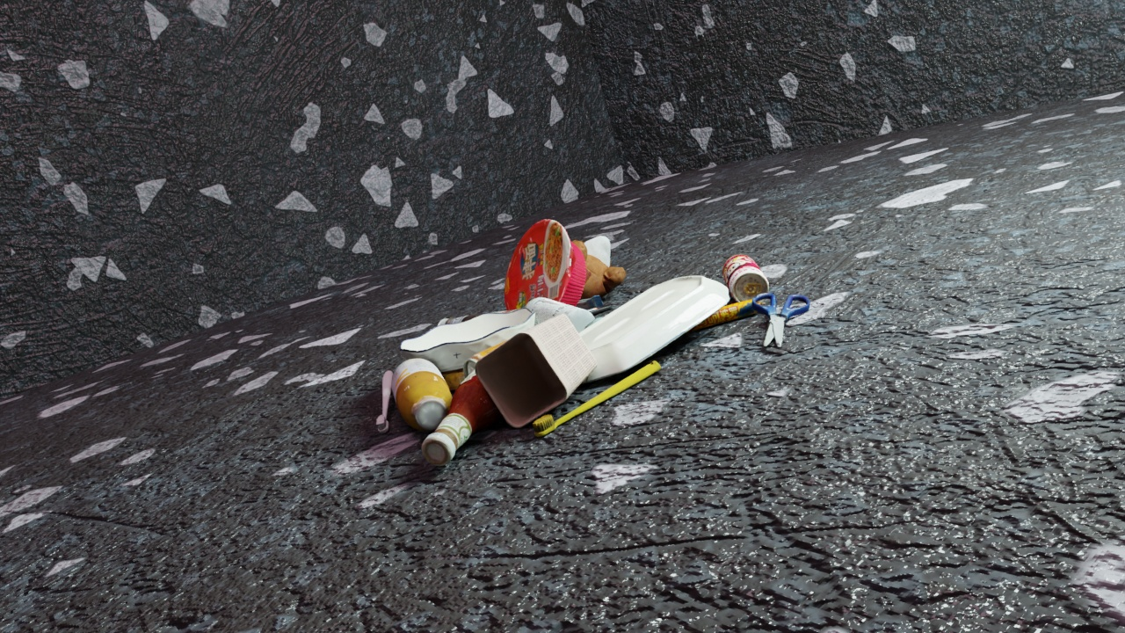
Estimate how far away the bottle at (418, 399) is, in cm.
101.3
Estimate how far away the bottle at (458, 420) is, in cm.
92.0
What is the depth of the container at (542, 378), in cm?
93.2
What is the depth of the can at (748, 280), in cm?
117.1
